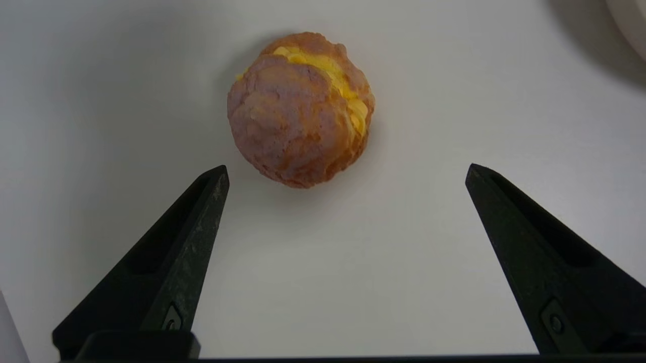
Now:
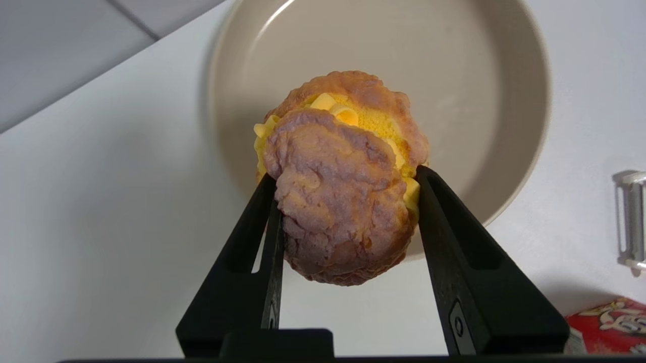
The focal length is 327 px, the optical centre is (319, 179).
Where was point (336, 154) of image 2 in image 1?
moved
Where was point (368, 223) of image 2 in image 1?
moved
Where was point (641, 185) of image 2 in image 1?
out of view
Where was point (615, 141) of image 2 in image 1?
out of view
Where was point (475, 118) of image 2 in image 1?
out of view
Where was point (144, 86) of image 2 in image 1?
out of view
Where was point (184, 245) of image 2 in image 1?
[443, 48]
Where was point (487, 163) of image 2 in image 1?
out of view
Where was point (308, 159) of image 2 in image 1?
moved
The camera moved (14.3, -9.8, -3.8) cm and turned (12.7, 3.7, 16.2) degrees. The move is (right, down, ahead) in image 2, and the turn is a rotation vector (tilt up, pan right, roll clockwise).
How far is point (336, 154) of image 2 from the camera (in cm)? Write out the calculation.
Match in image 1: it moved, so can't triangulate
Estimated depth ≈ 9.7 cm
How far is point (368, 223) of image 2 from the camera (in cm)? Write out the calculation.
Match in image 1: it moved, so can't triangulate
Estimated depth ≈ 9.8 cm
